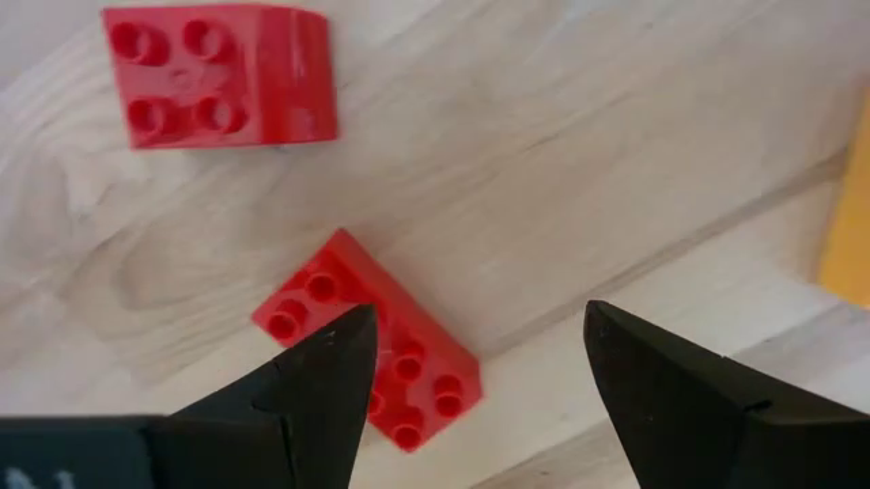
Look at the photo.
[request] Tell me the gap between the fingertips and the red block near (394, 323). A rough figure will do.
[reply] 3 cm
